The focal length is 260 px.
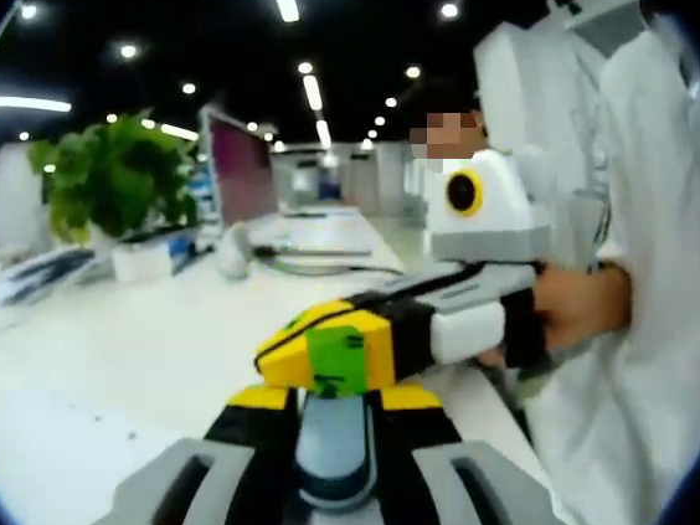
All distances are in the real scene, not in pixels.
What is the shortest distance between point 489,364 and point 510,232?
85 mm

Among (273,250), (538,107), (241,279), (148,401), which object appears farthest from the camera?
(538,107)

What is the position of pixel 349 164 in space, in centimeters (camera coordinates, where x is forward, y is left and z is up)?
(531.5, 0.8, 205.6)

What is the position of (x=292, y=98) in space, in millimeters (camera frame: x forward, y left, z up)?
(4113, 1045, 2998)

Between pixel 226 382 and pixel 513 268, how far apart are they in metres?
0.166

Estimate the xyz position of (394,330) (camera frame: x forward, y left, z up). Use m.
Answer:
(0.086, -0.015, -0.023)

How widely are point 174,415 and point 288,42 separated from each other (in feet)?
12.370

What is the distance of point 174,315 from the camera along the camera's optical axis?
20.5cm

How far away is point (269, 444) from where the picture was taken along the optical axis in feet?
0.201

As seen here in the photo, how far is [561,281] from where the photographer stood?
4.68 inches

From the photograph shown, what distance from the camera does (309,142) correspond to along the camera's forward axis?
5.152 m

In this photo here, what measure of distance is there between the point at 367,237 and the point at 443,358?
44.0 centimetres

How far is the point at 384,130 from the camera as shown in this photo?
5140 mm

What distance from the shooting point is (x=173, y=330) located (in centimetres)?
18.0

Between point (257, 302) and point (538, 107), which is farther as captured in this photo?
point (538, 107)

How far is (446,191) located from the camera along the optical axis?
13.6 centimetres

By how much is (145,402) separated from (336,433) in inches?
4.59

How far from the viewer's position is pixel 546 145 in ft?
5.257

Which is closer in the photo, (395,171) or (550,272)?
(550,272)

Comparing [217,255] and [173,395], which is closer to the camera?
[173,395]

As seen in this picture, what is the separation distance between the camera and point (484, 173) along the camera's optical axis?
115 mm

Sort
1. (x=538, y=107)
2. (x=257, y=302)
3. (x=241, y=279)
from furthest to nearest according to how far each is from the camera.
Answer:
1. (x=538, y=107)
2. (x=241, y=279)
3. (x=257, y=302)

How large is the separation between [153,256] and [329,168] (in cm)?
540.5
